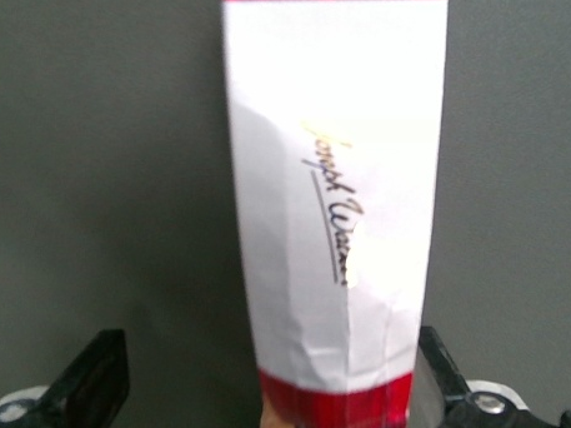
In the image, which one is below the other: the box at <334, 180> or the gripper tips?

The gripper tips

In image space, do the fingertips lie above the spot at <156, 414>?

Yes

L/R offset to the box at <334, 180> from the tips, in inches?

Right by 0.7 inches

